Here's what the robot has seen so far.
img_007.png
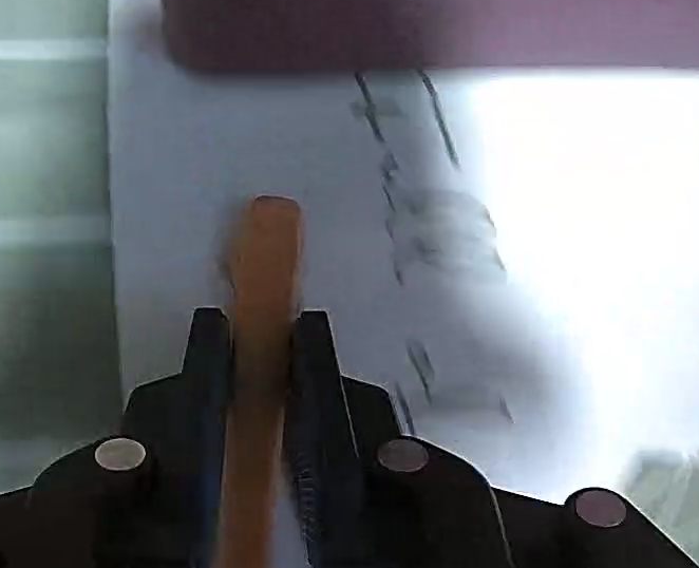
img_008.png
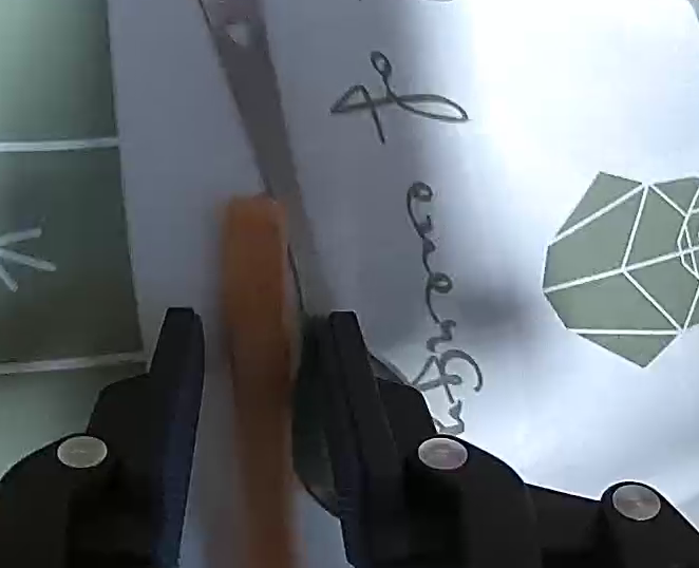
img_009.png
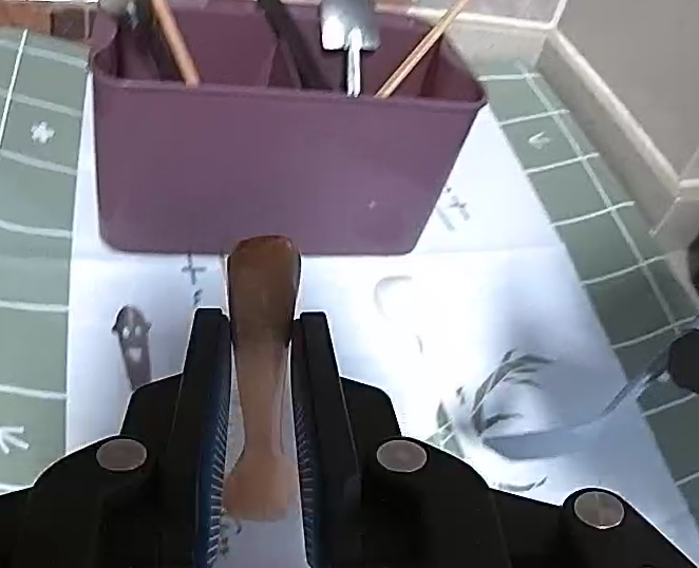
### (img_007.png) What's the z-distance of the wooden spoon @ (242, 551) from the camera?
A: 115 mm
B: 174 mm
A

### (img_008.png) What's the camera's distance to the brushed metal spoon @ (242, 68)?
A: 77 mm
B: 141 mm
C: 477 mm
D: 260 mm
B

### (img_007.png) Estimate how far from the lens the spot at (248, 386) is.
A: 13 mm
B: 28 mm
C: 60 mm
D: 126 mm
D

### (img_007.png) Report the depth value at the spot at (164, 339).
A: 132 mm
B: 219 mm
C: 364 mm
A

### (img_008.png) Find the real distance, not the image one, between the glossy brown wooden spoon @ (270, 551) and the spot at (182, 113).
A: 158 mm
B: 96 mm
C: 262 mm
B

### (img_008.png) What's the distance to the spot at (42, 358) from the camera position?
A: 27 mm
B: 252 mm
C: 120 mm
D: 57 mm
C

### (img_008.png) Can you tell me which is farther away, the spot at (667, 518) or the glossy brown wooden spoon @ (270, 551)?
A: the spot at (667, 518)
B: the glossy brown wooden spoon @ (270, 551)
B

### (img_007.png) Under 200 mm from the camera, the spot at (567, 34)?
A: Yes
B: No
A

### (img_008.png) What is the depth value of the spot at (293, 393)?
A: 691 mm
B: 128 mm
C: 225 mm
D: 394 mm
B

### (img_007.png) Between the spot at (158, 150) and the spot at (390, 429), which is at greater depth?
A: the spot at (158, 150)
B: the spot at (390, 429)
A

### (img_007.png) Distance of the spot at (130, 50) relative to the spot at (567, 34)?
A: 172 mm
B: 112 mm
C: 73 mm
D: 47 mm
B

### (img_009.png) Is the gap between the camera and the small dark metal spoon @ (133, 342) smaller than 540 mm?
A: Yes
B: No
A

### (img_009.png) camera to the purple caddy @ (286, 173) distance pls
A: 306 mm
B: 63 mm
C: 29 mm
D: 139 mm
A

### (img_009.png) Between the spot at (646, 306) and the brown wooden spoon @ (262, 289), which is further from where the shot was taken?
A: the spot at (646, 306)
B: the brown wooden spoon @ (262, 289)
A

